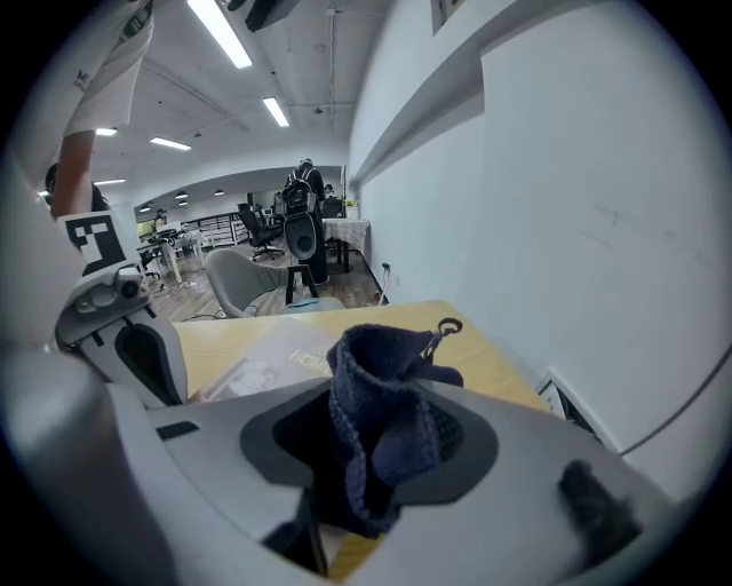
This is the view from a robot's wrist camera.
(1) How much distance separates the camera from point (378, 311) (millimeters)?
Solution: Somewhere near 306 millimeters.
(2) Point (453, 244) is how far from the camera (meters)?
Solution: Looks like 0.656 meters.
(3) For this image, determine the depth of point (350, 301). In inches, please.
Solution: 76.0 inches or so.
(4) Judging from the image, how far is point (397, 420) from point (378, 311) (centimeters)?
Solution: roughly 24.1 centimeters
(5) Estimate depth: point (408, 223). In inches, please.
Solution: About 43.6 inches from the camera.
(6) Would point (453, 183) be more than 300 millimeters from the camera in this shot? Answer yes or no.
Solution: yes
